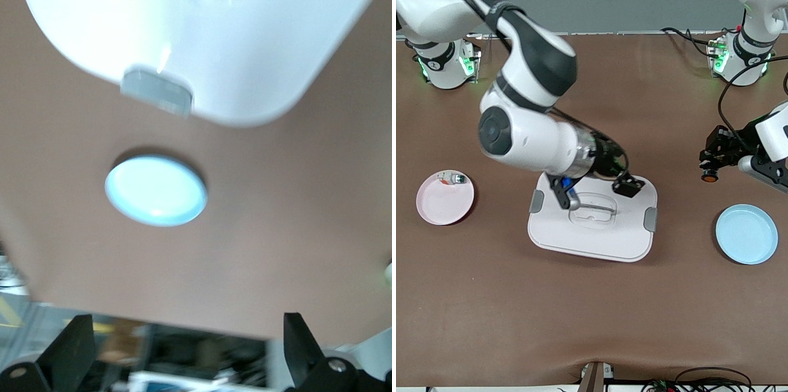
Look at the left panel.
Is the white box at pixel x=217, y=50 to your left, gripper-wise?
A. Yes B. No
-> B.
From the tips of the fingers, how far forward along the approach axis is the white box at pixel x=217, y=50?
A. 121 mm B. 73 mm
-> A.
